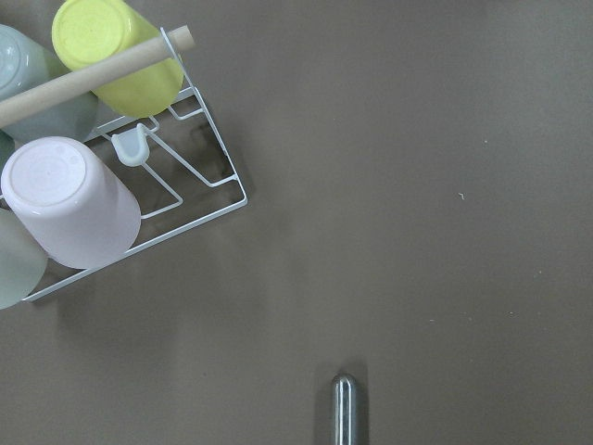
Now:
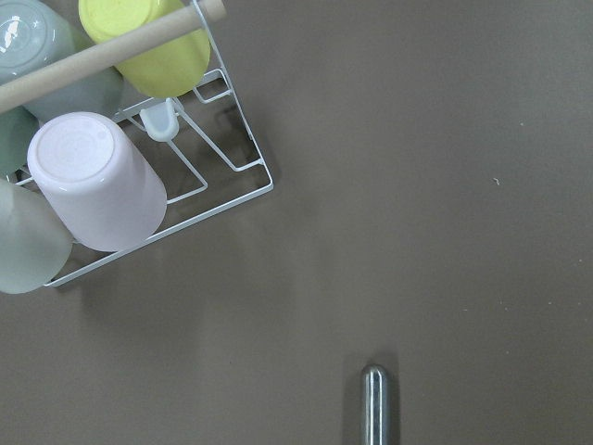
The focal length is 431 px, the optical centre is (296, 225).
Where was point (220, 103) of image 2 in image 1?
[196, 119]
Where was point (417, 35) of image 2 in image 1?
[387, 54]
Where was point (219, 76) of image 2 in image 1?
[193, 93]
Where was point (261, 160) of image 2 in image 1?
[235, 176]
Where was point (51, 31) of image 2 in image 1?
[24, 57]
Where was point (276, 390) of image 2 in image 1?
[249, 400]
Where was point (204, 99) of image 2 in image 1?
[179, 116]
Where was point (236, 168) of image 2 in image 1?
[211, 184]
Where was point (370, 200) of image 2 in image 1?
[341, 215]
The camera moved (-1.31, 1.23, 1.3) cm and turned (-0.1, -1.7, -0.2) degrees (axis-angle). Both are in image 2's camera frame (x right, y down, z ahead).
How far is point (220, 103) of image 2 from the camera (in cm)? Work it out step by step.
Match in image 1: (196, 119)
Lens distortion: small
Without the rotation = (196, 119) rotated by (0.1, 1.7, 0.2) degrees = (210, 119)
Disparity in y = 119 - 103 = 16 px
Pixels from centre = 119 - 225 = -106 px
Depth = (focal length * move down - pixels from centre * move ahead) / disparity = (431 * 1.23 - (-106) * 1.3) / 16 = (530.13 - (-137.8)) / 16 = 667.93 / 16 = 41.7 cm
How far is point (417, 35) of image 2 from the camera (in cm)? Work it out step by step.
Match in image 1: (387, 54)
Lens distortion: small
Without the rotation = (387, 54) rotated by (0.1, 1.7, 0.2) degrees = (401, 52)
Disparity in y = 52 - 35 = 17 px
Pixels from centre = 52 - 225 = -173 px
Depth = (focal length * move down - pixels from centre * move ahead) / disparity = (431 * 1.23 - (-173) * 1.3) / 17 = (530.13 - (-224.9)) / 17 = 755.03 / 17 = 44.4 cm
